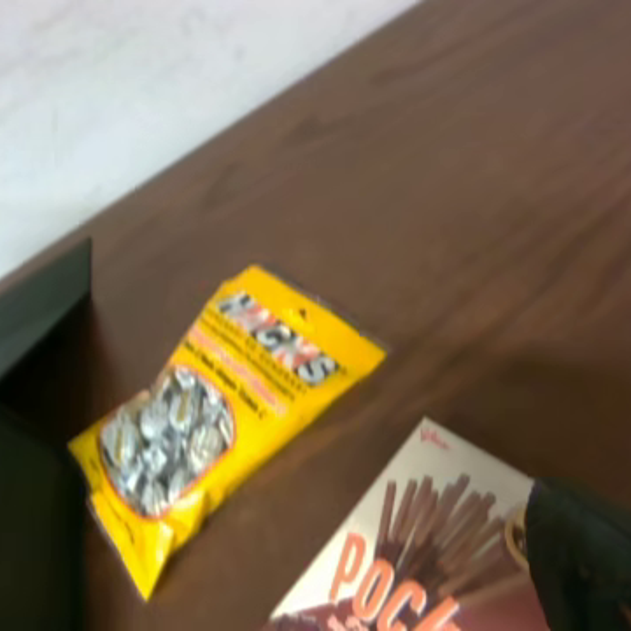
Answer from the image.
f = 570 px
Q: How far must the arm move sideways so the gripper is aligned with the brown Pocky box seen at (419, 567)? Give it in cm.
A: right by 6.4
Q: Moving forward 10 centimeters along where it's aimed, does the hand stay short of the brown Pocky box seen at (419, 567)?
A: nope
